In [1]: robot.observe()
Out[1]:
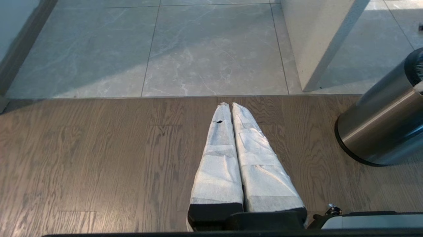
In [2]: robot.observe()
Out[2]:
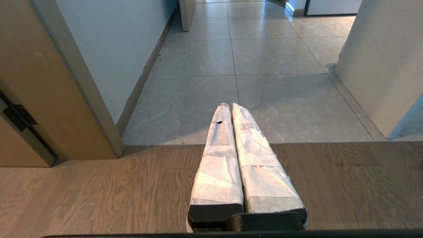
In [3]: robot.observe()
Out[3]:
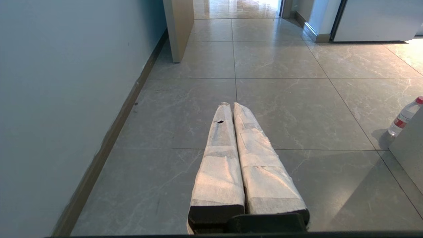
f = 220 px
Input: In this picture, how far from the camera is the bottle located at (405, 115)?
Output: ~0.936 m
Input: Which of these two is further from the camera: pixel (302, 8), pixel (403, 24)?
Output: pixel (302, 8)
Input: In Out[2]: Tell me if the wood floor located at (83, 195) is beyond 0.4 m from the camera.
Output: yes
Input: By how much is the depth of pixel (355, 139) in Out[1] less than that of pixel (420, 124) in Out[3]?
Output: 0.136 m
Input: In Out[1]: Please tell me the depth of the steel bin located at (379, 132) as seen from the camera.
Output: ~0.585 m
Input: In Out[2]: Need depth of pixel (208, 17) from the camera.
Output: ~2.357 m
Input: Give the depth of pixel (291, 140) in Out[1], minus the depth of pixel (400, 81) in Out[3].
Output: -0.595 m
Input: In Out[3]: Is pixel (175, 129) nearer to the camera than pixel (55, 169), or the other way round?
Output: pixel (55, 169)
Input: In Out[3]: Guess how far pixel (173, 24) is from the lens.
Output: ~1.425 m
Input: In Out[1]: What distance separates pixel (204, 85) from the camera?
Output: ~0.906 m
